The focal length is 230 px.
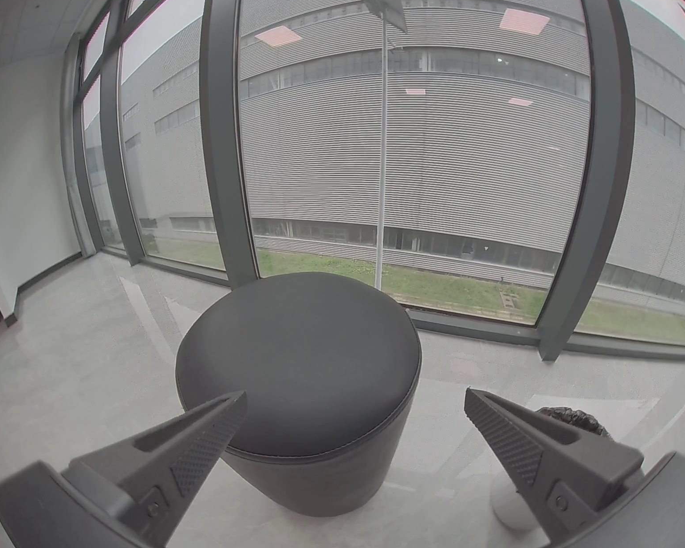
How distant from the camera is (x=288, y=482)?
0.17 metres

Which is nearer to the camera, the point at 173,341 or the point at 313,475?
the point at 313,475

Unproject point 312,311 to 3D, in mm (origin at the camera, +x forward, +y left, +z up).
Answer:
(299, 39, -50)

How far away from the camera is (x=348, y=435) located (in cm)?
16.6

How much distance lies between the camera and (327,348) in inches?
9.61

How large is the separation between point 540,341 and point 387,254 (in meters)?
0.74

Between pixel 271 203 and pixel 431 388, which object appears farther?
pixel 271 203

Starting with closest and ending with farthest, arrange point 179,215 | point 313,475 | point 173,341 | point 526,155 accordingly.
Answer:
point 313,475 → point 526,155 → point 173,341 → point 179,215

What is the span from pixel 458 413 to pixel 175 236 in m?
1.78

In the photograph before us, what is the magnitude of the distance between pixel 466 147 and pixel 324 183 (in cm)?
52.3

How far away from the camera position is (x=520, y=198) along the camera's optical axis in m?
0.63

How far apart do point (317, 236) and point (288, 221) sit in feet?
0.50

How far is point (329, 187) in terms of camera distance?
85.2 cm

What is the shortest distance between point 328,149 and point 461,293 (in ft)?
2.51

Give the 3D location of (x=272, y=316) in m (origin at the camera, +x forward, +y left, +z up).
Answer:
(0.293, 0.092, -0.055)

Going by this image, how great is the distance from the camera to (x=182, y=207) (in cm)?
119.6

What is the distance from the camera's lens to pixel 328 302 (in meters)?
0.31

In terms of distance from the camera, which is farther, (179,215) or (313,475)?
(179,215)

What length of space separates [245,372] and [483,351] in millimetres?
888

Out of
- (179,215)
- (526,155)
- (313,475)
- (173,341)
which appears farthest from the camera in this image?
(179,215)

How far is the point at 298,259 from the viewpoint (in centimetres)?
106.9

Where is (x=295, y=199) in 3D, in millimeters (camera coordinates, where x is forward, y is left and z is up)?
(925, 195, 307)

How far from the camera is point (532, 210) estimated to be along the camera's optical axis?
2.077ft
